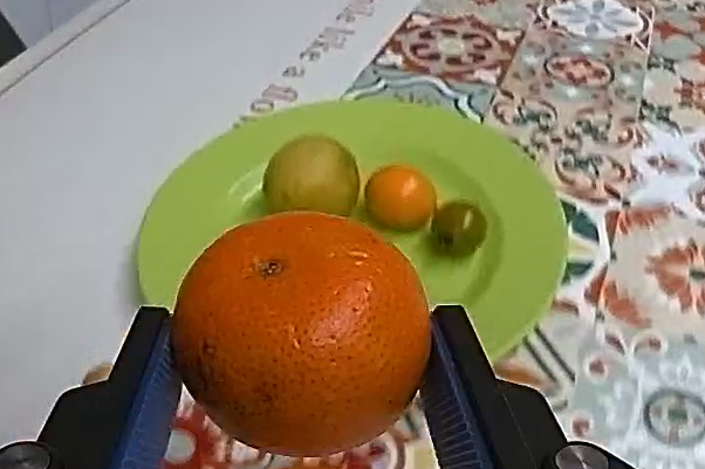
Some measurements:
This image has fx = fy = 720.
From the lens, the big orange near [299, 316] is about 3.9 inches away.
Going straight from the plate near [507, 278] to the big orange near [299, 316] covers 10.1 inches.
The plate is at a depth of 13.1 inches.
The big orange near [299, 316] is approximately 1.5 inches in width.
